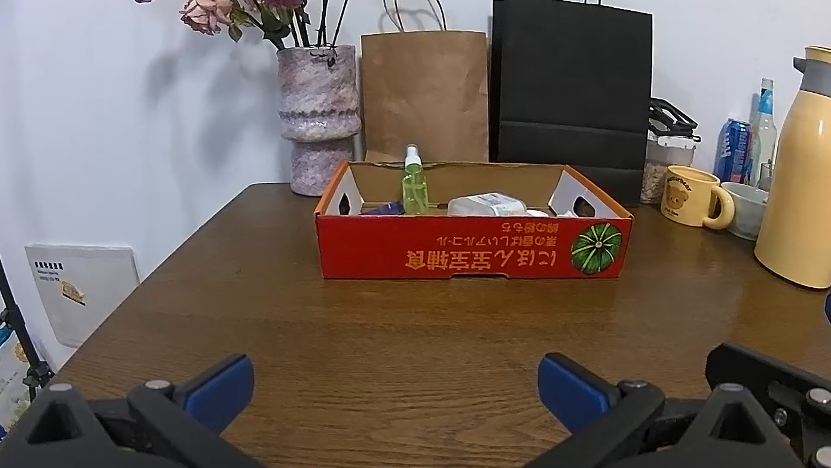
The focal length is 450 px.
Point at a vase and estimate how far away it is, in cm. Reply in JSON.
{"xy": [318, 111], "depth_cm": 64.5}
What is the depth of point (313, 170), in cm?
69.9
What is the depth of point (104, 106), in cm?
77.8
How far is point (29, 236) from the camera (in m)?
0.922
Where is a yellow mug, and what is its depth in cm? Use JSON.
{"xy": [691, 192], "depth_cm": 58.4}
